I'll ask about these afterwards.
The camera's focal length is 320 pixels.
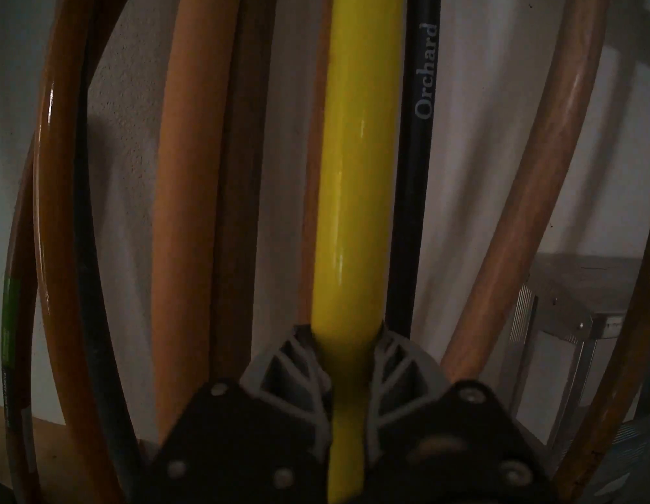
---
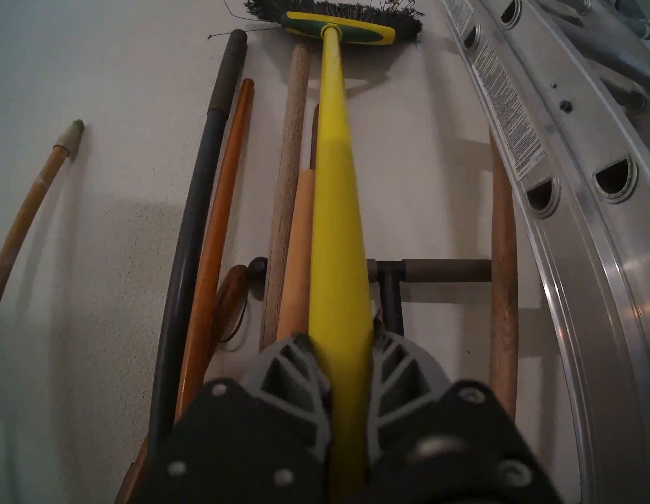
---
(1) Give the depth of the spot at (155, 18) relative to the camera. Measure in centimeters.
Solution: 59.0 cm
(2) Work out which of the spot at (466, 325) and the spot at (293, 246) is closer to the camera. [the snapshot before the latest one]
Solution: the spot at (466, 325)
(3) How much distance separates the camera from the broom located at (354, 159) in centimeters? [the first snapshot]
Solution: 9.5 cm
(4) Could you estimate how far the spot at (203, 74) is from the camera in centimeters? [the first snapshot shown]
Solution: 14.4 cm
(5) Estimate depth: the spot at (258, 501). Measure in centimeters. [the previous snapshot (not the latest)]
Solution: 5.0 cm
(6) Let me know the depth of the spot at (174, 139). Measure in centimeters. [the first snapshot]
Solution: 14.6 cm
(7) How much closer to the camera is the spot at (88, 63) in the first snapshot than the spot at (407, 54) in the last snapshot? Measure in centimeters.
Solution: 46.5 cm
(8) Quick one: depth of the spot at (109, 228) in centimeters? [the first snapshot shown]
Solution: 32.1 cm
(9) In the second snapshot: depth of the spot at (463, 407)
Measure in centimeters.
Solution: 6.9 cm
